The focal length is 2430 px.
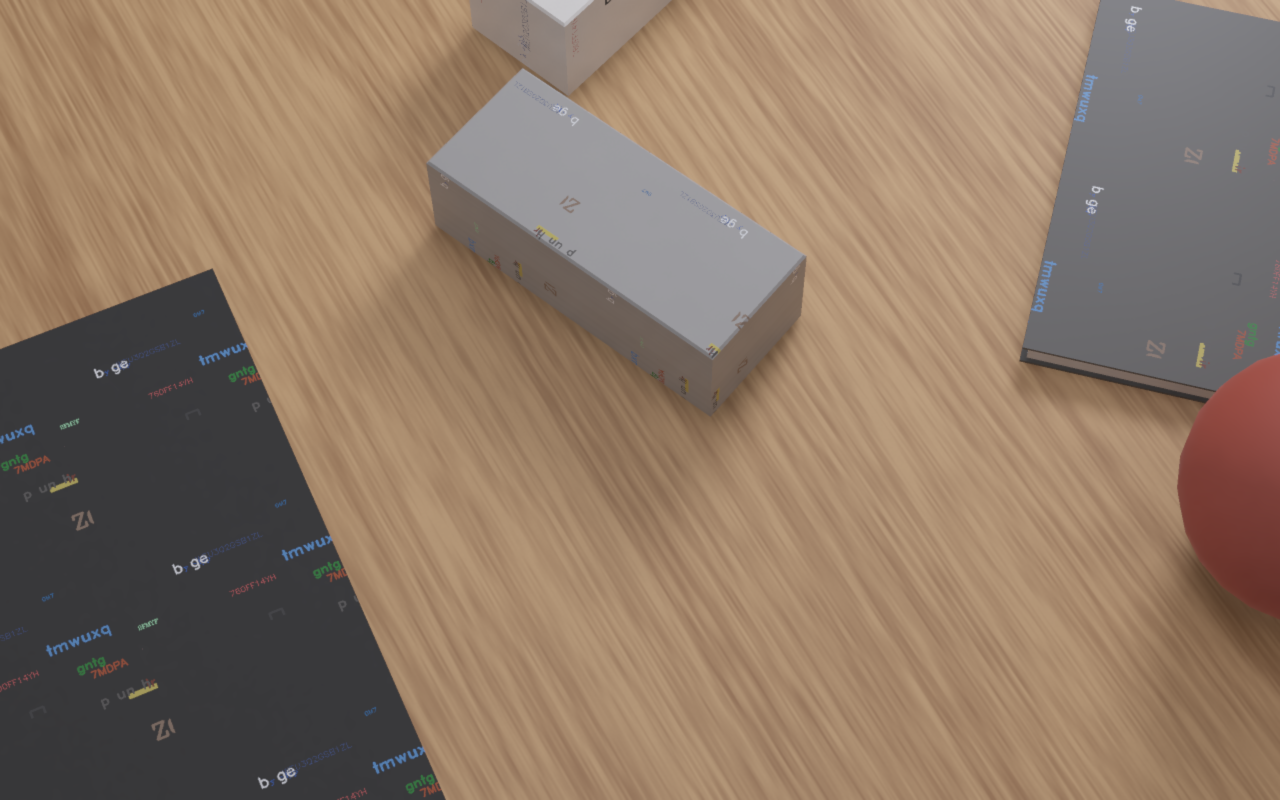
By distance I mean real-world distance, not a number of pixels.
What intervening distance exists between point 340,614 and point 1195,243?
299 millimetres

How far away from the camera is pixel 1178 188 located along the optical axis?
79.4 centimetres

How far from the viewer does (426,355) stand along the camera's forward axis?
0.776 m

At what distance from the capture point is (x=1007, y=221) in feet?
2.621

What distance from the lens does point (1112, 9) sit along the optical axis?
82.9 cm

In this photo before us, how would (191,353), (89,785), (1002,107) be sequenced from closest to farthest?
1. (89,785)
2. (191,353)
3. (1002,107)

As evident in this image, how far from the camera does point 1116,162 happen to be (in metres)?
0.799

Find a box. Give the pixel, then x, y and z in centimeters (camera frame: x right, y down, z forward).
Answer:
[617,240], at (-0.7, -4.9, 75.2)

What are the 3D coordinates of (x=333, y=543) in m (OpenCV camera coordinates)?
(-0.090, 0.042, 0.714)

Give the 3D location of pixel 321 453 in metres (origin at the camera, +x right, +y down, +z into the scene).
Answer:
(-0.099, 0.017, 0.760)

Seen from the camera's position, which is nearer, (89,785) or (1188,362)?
(89,785)

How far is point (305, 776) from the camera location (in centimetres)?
67.9

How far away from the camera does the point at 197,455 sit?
728 millimetres

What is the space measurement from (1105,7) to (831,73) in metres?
0.096

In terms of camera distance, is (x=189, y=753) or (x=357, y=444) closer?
(x=189, y=753)

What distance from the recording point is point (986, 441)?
760mm

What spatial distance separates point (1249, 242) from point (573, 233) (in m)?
0.219

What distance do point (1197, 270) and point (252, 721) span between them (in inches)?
12.98
